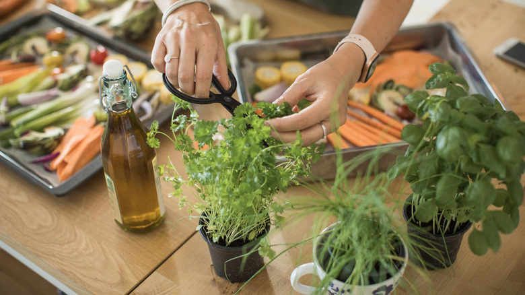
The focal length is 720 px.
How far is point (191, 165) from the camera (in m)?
0.822
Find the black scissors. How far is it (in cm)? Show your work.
Location: (213, 95)
Opposite edges: (165, 87), (240, 103)
Size in pixels = sqrt((240 - 165)^2 + (103 - 87)^2) = 77 px
Real size ≈ 10.1 cm
Depth = focal length * real size / size in pixels = 720 * 10.1 / 77 = 94.4 cm
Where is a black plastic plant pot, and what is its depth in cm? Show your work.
Location: (234, 258)
Opposite edges: (200, 236), (262, 267)
Size in pixels = sqrt((262 - 200)^2 + (267 - 236)^2) = 69 px
Real size ≈ 8.6 cm
Depth = focal length * real size / size in pixels = 720 * 8.6 / 69 = 89.7 cm
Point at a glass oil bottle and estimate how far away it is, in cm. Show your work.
Location: (128, 155)
Opposite edges: (111, 61), (142, 231)
Size in pixels = sqrt((142 - 111)^2 + (231 - 61)^2) = 173 px
Real size ≈ 22.4 cm
Depth = focal length * real size / size in pixels = 720 * 22.4 / 173 = 93.2 cm
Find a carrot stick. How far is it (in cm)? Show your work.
Location: (377, 114)
Opposite edges: (348, 101), (402, 127)
Size in pixels = sqrt((402 - 348)^2 + (127 - 101)^2) = 60 px
Real size ≈ 10.6 cm
Depth = focal length * real size / size in pixels = 720 * 10.6 / 60 = 127.2 cm
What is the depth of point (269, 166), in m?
0.821
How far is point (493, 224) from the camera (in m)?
0.757
